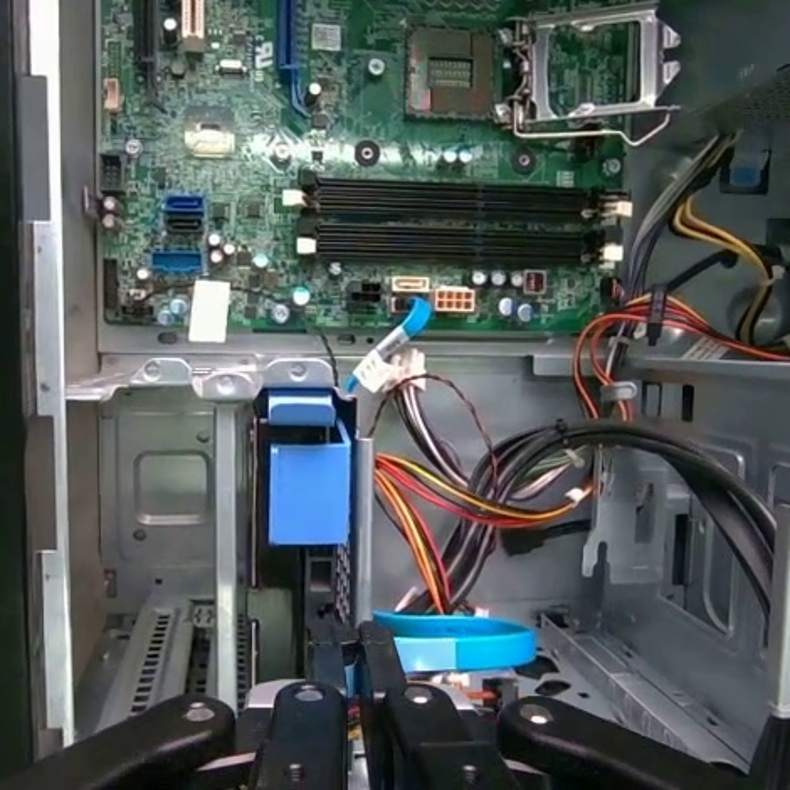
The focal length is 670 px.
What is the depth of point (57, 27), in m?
0.15
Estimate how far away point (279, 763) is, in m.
0.09
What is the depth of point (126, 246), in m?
0.30
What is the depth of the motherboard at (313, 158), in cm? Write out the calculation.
Actual size ≈ 24.3 cm
Opposite edges: (98, 158), (622, 158)
Size in pixels = 622 − 98 = 524 px
Distance = focal length × actual size ÷ size in pixels = 670 × 24.3 ÷ 524 = 31.1 cm
